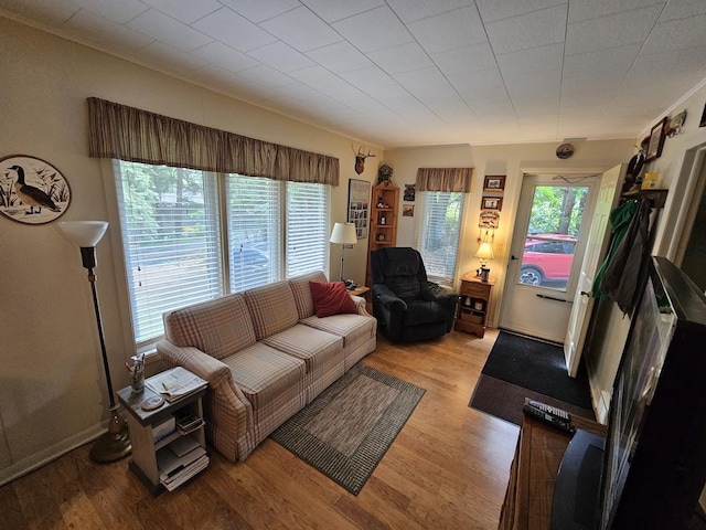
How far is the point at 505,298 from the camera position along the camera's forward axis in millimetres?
3979

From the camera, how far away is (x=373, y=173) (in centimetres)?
440

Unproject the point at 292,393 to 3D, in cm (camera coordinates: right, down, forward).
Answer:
(-44, 95, 216)

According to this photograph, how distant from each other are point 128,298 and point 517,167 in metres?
4.17

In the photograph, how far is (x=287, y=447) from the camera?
195 cm

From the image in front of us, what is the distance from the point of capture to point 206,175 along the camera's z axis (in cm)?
239

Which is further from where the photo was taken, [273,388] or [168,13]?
[273,388]

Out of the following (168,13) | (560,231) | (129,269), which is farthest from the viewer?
(560,231)

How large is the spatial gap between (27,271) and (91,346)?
1.89 ft

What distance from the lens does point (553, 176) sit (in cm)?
349

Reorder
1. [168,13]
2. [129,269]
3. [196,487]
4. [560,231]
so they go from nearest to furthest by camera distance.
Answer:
[168,13] < [196,487] < [129,269] < [560,231]

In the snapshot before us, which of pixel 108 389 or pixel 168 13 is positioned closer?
pixel 168 13

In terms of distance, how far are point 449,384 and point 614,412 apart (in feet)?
6.06

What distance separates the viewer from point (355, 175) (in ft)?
13.3

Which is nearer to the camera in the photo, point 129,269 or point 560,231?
point 129,269

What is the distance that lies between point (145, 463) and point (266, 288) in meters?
1.43

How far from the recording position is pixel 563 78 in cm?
181

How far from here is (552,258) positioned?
365cm

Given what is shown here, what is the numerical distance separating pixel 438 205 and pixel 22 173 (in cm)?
401

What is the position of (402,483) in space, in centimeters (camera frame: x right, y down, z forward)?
(29, 130, 175)

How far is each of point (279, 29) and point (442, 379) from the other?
9.53 ft

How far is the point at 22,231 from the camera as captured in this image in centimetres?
158

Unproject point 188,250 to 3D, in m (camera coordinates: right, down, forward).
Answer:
(-1.33, -0.12, 2.35)
